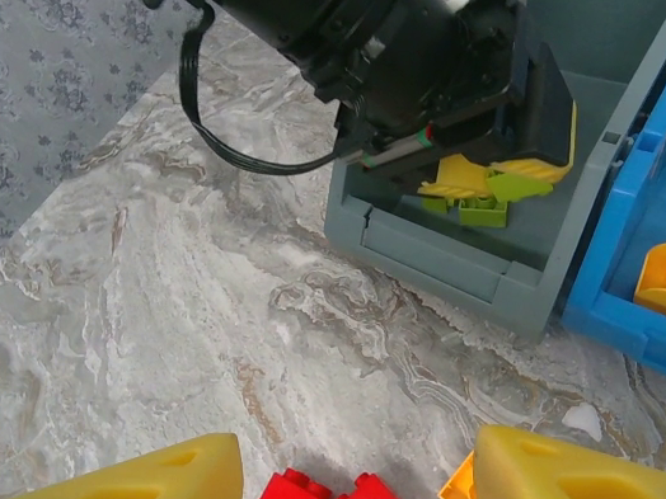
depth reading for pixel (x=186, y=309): 0.39 m.
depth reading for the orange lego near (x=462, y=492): 0.25 m.
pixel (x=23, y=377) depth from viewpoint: 0.41 m.
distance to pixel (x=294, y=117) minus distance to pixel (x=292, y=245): 0.08 m.
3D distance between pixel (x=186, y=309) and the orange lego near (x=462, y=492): 0.24 m.
